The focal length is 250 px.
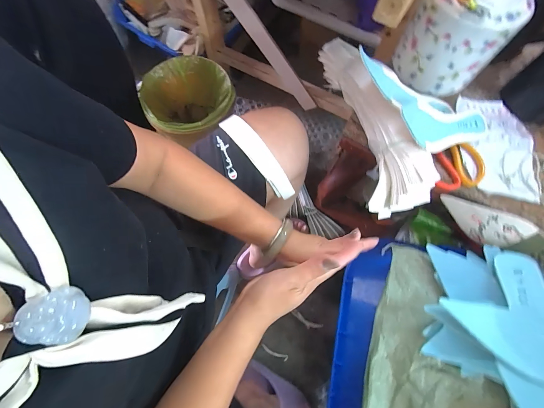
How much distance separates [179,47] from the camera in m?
0.937

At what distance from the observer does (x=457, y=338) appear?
0.382 metres

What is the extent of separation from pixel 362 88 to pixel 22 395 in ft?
1.696

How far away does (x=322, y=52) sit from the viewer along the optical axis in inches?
20.63

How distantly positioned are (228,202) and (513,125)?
1.861 feet

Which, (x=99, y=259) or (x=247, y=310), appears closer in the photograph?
(x=99, y=259)

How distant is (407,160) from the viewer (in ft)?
1.301

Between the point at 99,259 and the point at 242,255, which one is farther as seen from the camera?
the point at 242,255

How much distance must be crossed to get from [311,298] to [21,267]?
2.586ft

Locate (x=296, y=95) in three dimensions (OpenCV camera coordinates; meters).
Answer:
(0.085, -0.382, 0.883)

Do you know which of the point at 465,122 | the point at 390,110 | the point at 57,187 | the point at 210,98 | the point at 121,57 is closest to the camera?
the point at 57,187

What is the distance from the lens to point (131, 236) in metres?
0.211

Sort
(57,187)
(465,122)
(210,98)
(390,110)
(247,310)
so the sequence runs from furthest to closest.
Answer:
(210,98) → (465,122) → (390,110) → (247,310) → (57,187)

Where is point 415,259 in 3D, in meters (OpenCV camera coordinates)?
(0.270, 0.104, 0.472)

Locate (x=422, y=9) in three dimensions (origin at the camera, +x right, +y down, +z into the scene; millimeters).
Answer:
(246, -318, 411)

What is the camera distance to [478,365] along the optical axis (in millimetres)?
370

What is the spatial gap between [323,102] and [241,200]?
0.614 metres

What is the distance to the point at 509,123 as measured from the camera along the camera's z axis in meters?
0.490

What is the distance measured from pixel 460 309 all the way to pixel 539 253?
0.202 metres

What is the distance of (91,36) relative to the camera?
65.9 centimetres

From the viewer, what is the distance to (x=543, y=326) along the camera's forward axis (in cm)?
34.1

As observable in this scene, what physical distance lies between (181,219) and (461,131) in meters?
0.498
